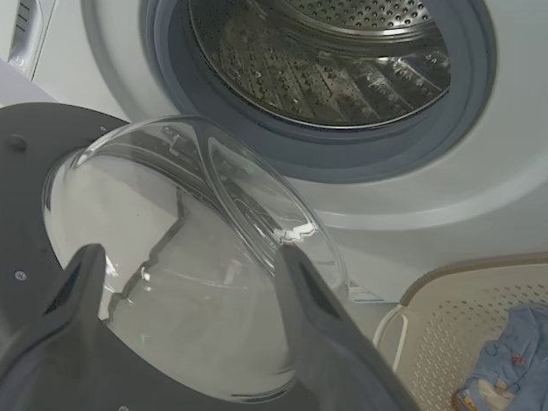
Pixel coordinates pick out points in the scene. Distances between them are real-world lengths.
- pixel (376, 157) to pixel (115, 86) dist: 31.8 centimeters
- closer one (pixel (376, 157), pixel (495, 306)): pixel (376, 157)
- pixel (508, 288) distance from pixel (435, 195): 15.8 centimeters
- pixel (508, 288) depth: 57.6 centimeters
